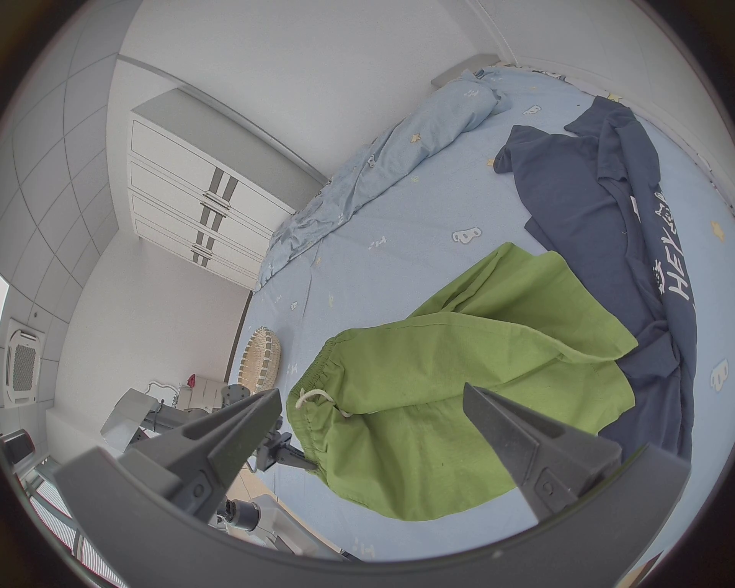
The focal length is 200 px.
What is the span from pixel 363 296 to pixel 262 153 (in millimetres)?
1544

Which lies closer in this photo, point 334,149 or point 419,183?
point 419,183

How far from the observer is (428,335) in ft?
0.795

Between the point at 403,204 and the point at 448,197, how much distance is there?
0.430 ft

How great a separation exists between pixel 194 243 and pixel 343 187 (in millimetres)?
1891

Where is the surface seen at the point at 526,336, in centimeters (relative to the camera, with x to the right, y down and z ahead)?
(15.6, 4.1, 15.8)

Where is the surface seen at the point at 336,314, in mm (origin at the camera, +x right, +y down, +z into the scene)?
(-75, 50, 493)

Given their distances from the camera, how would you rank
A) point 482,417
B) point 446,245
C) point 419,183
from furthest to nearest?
1. point 419,183
2. point 446,245
3. point 482,417

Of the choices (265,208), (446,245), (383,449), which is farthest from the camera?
(265,208)

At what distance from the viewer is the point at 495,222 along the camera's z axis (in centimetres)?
28.5

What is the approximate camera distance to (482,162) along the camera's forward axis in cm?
34.6

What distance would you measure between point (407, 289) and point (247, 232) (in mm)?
1665

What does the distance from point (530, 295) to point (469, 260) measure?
13.0cm

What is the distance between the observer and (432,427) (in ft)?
0.733

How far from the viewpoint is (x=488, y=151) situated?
1.130 feet

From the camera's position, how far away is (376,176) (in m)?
0.583

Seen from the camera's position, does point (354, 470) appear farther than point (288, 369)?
No

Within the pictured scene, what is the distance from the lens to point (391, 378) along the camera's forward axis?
26.1 cm

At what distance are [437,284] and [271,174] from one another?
1507 mm

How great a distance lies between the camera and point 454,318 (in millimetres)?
221

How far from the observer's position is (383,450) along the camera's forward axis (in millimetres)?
253

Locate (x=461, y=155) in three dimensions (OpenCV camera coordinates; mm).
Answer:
(237, -349, 404)

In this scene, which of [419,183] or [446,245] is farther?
[419,183]
